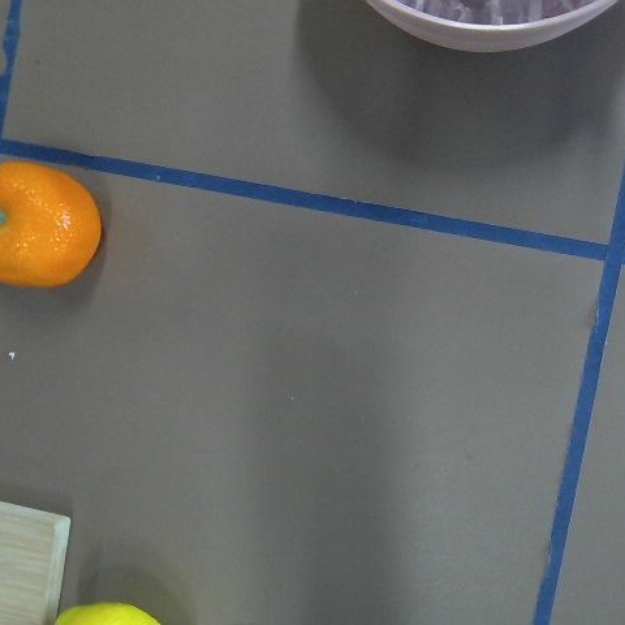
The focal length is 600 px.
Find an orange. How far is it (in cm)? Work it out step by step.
Location: (38, 228)
Edge pixels: (37, 164), (37, 285)
Size in the image = 285 - 164 = 121 px
True size ≈ 7.1 cm
Depth = focal length * true size / size in the image = 600 * 7.1 / 121 = 35.2 cm
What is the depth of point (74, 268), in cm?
36.0
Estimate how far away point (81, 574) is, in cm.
39.0
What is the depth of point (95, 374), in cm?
38.7
